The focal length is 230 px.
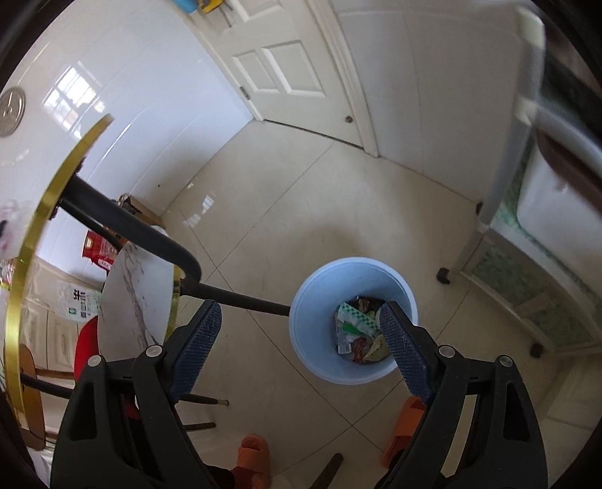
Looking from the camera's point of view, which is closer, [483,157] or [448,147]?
[483,157]

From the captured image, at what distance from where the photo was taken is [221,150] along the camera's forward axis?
1.453m

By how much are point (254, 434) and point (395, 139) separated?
3.746 ft

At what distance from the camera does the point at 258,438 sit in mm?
556

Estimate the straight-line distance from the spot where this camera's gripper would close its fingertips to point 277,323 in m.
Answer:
0.659

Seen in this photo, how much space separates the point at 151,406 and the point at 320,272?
0.439m

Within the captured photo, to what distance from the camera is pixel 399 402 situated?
49.4 cm

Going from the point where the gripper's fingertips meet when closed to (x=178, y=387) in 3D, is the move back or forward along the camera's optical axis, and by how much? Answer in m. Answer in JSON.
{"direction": "back", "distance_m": 0.067}

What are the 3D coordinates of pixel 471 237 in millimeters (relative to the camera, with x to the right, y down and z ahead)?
(314, -8, 339)

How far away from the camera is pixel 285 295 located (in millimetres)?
793

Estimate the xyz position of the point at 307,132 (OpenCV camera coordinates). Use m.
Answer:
(0.044, -0.589, 1.155)

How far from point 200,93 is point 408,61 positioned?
125.2 cm

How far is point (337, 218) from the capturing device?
2.785 ft

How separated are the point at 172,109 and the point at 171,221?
2.332ft

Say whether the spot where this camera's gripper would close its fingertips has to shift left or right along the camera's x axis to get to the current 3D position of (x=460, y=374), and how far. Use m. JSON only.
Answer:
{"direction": "right", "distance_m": 0.055}

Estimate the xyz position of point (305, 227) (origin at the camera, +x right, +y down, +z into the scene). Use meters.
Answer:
(0.023, -0.059, 0.891)

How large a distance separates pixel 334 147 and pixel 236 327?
0.885 m

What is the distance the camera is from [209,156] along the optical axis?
1.430 meters

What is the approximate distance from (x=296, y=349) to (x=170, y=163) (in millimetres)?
1380

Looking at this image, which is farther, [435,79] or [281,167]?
[281,167]

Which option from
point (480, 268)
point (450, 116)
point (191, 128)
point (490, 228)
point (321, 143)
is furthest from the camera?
point (191, 128)

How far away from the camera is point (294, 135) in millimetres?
1185

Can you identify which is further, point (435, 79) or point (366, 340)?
point (366, 340)

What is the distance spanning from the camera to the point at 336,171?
0.952 m

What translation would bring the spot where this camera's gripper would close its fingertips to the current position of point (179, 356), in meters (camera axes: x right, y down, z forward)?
(-0.045, 0.006, -0.059)

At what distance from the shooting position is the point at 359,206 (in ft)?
2.736

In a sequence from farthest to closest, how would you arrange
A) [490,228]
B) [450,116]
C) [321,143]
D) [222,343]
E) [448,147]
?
[321,143] → [222,343] → [448,147] → [450,116] → [490,228]
